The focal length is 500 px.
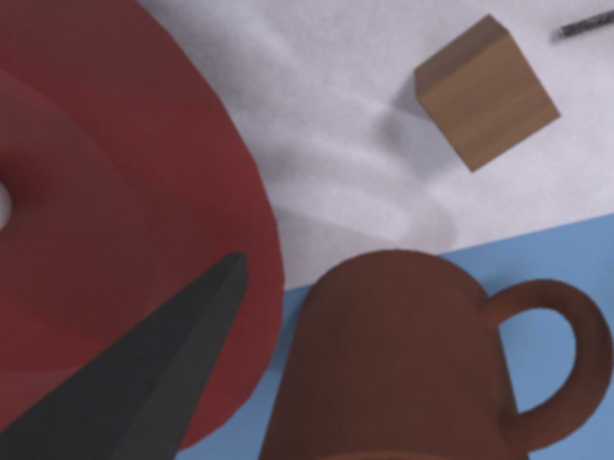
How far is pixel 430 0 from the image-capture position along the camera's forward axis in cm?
14.1

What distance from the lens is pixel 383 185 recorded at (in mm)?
175

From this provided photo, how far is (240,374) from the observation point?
213 millimetres

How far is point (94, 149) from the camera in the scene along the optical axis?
0.184 meters

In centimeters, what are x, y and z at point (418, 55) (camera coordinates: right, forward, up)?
(3.6, 15.0, 5.5)

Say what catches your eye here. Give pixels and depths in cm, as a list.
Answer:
- block (483, 93): 11.9 cm
- plate (70, 157): 18.8 cm
- mug (412, 397): 12.9 cm

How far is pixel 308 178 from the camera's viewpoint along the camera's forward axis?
179 mm

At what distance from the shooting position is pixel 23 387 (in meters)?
0.253

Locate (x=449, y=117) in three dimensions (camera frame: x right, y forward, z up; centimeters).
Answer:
(3.8, 12.4, 3.0)

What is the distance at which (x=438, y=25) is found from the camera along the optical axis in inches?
5.67

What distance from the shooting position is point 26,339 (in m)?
0.239
